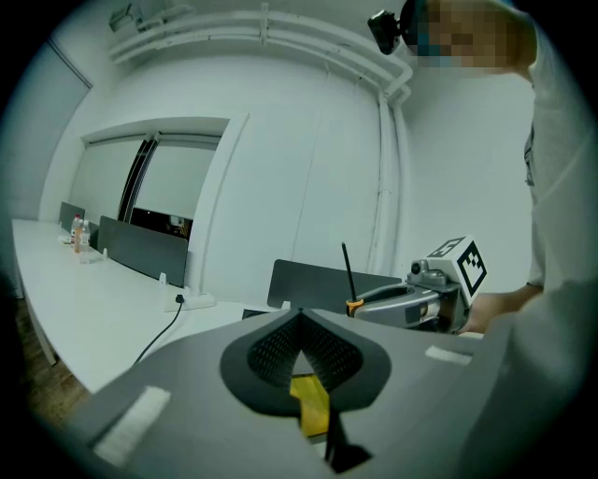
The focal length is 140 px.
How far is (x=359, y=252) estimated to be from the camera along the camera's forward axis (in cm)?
85.4

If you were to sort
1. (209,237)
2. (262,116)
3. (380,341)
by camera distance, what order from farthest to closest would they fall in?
(262,116)
(209,237)
(380,341)

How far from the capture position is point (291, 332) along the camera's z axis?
0.085m

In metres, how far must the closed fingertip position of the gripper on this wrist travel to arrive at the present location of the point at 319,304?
0.642

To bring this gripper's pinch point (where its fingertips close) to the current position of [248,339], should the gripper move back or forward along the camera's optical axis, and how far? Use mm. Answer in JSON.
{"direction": "back", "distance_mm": 52}

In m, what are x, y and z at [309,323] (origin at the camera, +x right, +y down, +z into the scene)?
(0.007, 0.056, 0.086)

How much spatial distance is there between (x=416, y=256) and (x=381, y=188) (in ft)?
1.695

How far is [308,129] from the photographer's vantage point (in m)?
0.814

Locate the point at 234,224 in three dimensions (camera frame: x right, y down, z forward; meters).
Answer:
(-0.343, -0.079, 0.713)

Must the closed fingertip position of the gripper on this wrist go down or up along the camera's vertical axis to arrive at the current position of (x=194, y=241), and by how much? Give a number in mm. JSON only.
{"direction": "up", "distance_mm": 38}

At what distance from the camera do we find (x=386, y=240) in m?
0.779

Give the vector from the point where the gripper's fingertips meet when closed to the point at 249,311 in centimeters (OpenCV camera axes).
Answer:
(-17.8, 19.6, 33.2)

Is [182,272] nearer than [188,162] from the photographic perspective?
Yes

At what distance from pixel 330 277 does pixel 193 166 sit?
1.178 m

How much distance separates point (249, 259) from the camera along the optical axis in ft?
2.371

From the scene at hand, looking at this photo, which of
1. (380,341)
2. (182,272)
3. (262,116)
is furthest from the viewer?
(262,116)

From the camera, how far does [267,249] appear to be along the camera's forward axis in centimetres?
74.4

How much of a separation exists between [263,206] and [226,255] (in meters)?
0.334

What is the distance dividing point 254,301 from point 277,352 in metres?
0.747

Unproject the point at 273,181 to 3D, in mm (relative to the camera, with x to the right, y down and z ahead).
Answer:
(-146, -322, 759)

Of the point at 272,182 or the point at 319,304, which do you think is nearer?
the point at 319,304

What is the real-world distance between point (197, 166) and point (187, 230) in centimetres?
47.5

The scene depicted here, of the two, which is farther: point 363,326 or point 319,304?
point 319,304

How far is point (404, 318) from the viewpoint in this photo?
0.121m

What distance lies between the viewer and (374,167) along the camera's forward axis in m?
0.906

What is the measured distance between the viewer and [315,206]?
80.4cm

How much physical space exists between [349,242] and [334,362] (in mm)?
836
